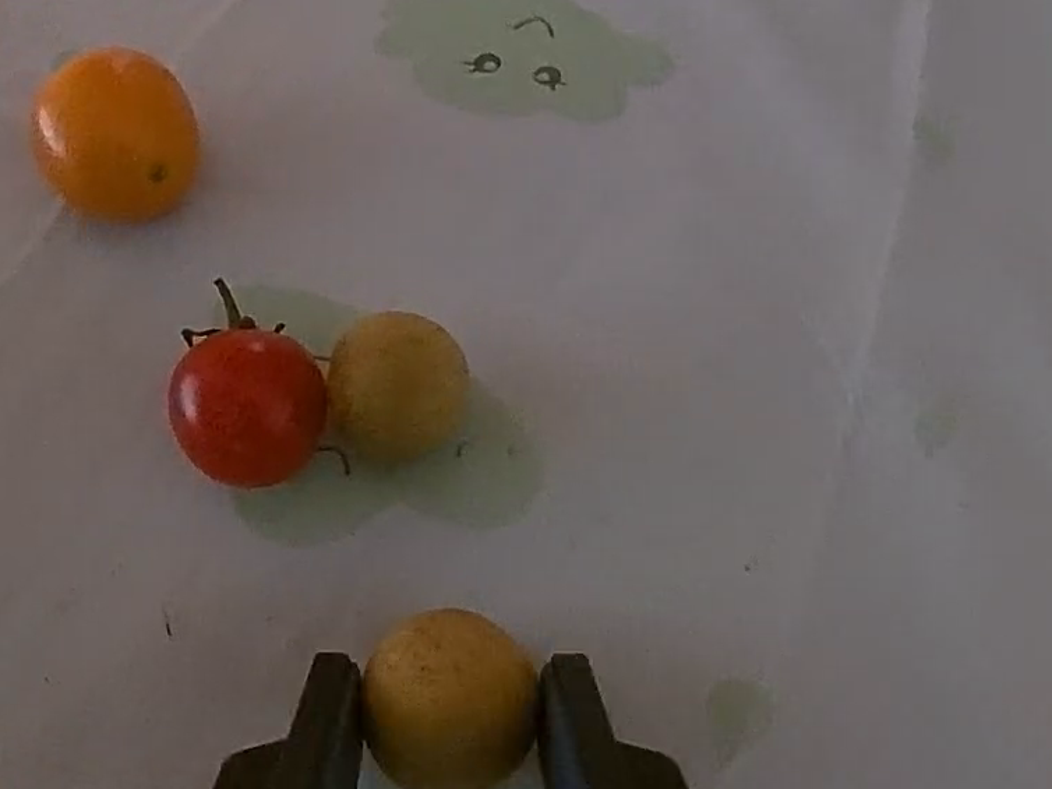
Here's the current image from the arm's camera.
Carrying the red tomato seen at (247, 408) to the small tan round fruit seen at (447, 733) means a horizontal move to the right in the frame.
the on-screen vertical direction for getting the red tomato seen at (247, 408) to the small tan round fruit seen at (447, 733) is down
